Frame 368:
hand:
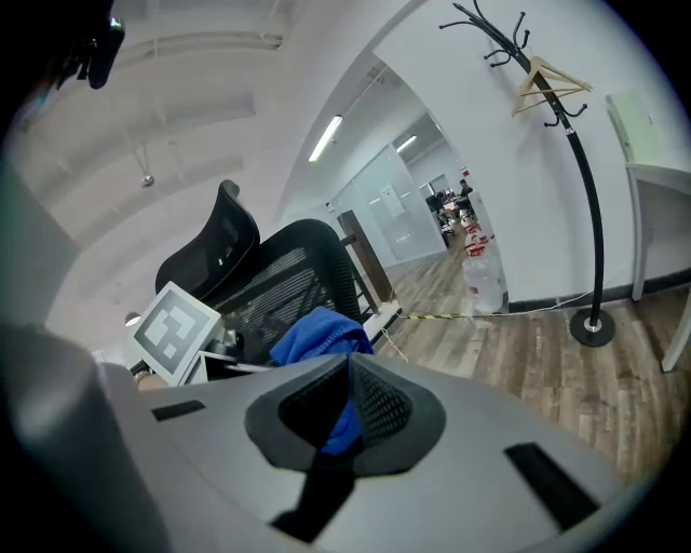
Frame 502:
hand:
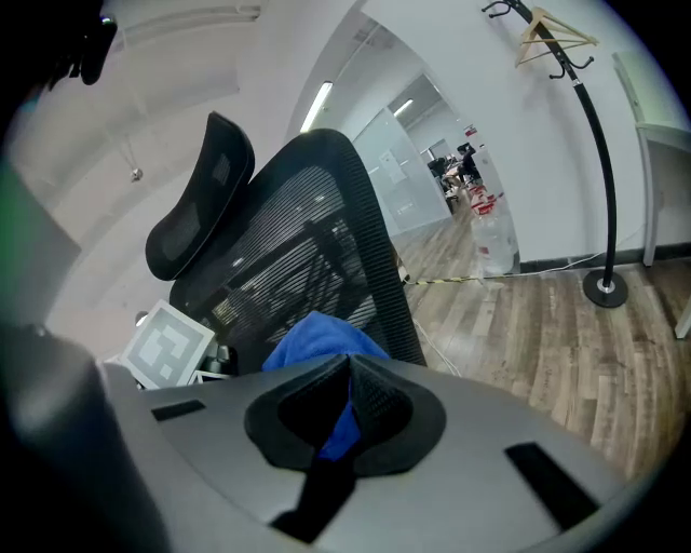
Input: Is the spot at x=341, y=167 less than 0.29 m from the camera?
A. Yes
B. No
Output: A
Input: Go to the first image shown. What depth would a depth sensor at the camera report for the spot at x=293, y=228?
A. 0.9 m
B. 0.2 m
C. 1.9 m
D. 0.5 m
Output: B
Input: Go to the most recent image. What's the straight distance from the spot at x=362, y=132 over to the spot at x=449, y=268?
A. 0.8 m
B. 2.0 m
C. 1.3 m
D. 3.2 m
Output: D
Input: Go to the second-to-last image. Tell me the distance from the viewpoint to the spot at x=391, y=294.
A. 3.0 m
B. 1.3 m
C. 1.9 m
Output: C
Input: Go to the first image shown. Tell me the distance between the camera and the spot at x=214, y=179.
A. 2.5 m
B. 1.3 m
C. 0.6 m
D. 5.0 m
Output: A
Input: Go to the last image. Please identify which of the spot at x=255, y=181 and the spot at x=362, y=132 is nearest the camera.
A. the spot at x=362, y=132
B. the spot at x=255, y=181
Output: B
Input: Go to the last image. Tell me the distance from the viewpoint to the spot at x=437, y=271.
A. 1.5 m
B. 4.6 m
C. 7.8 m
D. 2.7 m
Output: A
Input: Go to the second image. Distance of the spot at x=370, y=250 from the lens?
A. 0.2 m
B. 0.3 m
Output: A
